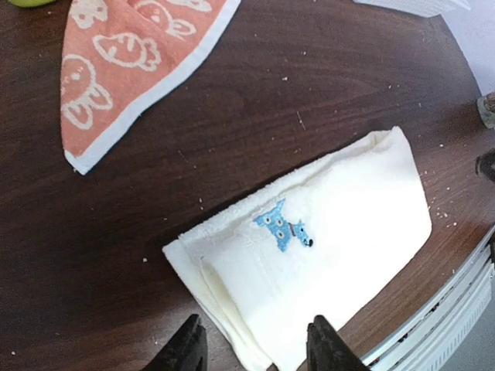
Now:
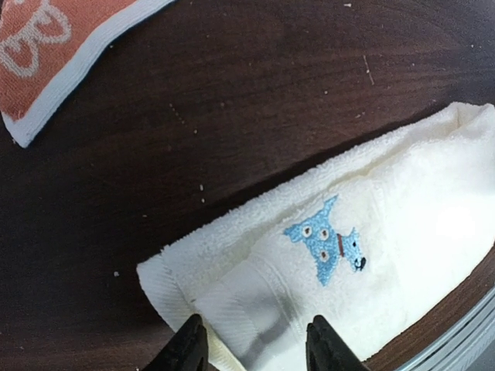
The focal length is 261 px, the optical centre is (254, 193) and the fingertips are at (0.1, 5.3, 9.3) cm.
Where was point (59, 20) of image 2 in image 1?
[104, 95]
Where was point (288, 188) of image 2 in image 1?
[254, 197]
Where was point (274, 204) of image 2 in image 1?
[246, 206]
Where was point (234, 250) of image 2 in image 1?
[224, 232]
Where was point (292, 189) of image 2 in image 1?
[256, 197]
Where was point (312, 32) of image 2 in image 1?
[261, 101]
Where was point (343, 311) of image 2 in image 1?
[300, 271]
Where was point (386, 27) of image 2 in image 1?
[313, 89]
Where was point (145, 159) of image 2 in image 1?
[165, 184]
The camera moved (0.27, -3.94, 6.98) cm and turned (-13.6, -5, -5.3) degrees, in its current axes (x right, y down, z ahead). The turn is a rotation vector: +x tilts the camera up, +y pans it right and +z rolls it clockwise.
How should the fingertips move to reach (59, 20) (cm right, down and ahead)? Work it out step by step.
In image 1: (104, 95)
Lens distortion: too large to triangulate
Depth by eye ≈ 8.0 cm
Right of the camera ≈ -9.1 cm
Down from the camera ≈ -8.1 cm
From the fingertips = (right, down, depth) − fingertips = (-9.1, -8.1, 8.0) − (0.1, 5.3, 9.3) = (-9.2, -13.4, -1.3) cm
Between the fingers? no
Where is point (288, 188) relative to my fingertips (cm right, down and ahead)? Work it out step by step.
In image 1: (254, 197)
Lens distortion: small
With the camera's turn undone = (254, 197) rotated by (13.6, 5, 5.3) degrees = (280, 135)
Shift in y = 135 − 188 = -53 px
Pixels from centre = 135 − 193 = -58 px
Depth = (focal length × move down − pixels from centre × move ahead) / shift = (261 × (-3.94) − (-58) × 6.98) / (-53) = (-1028.34 − (-404.84)) / (-53) = -623.5 / (-53) = 11.8 cm
Right of the camera = (x − centre x) × depth / focal length = (288 − 254) × 11.8 / 261 = 1.5 cm
Down from the camera = (y − centre y) × depth / focal length = (188 − 193) × 11.8 / 261 = -0.2 cm
From the fingertips = (right, down, depth) − fingertips = (1.5, -0.2, 11.8) − (0.1, 5.3, 9.3) = (1.4, -5.5, 2.5) cm
Between the fingers? no
